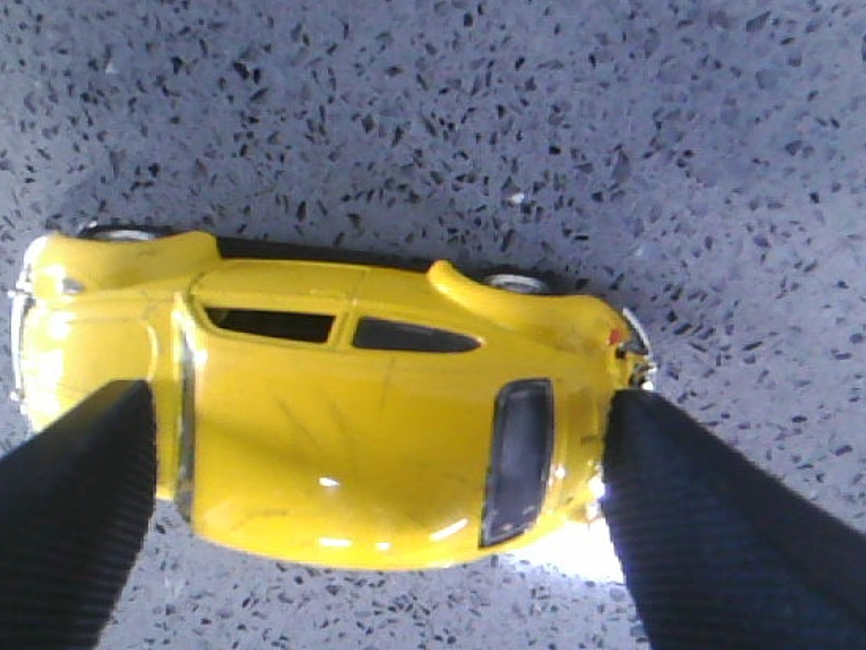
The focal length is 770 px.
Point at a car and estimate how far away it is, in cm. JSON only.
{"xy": [365, 412], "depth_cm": 11.0}
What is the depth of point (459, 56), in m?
0.13
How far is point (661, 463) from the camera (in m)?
0.10
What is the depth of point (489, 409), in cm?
11.1
